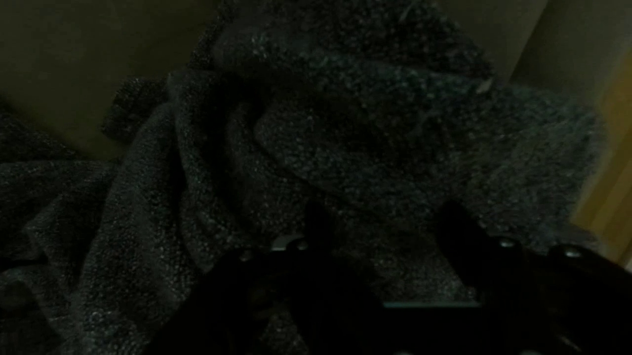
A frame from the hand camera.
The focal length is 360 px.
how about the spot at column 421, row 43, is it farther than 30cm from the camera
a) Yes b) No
b
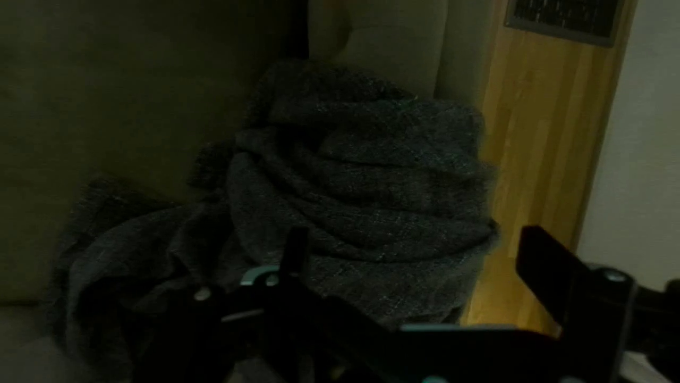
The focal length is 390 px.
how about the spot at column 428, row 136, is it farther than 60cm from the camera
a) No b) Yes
a
